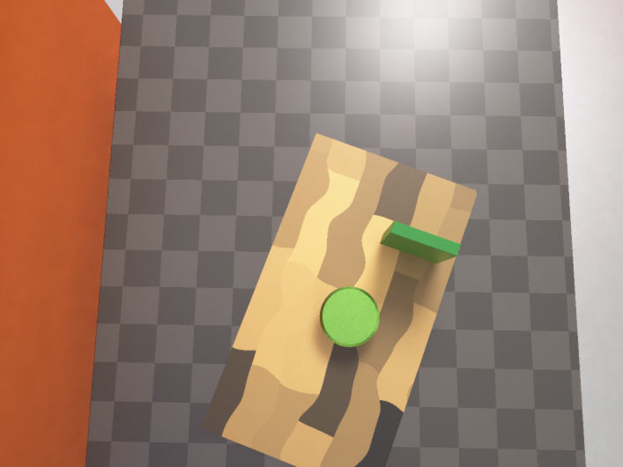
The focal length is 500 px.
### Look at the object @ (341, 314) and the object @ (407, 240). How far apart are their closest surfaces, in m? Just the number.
0.08

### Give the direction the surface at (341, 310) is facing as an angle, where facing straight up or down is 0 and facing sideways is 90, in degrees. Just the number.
0

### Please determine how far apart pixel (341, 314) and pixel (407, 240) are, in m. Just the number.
0.14

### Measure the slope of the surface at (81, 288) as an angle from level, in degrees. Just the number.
90

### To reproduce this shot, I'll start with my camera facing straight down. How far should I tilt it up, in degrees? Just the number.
8

